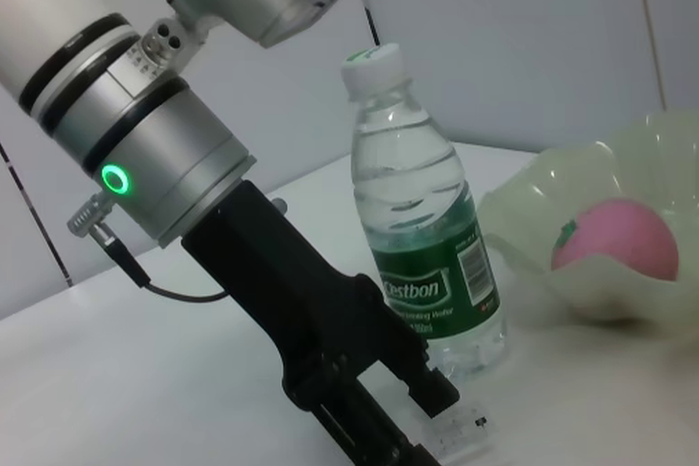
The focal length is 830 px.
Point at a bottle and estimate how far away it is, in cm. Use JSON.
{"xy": [419, 217], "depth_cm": 41.9}
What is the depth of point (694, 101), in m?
0.571
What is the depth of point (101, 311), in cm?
73.3
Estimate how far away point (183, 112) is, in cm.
32.5
